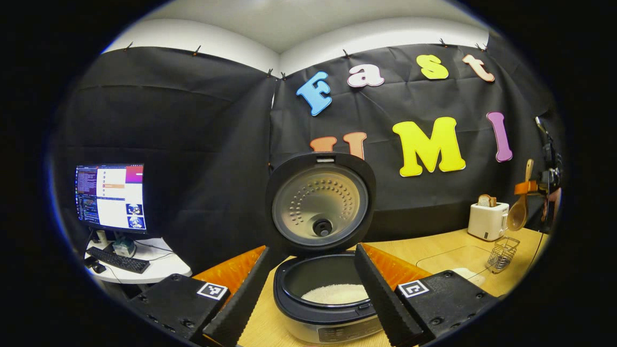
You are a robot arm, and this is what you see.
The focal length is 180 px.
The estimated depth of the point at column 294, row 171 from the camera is 0.272 meters.
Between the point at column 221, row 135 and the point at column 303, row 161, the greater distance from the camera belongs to the point at column 221, row 135.
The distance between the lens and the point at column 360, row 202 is 0.320 meters.
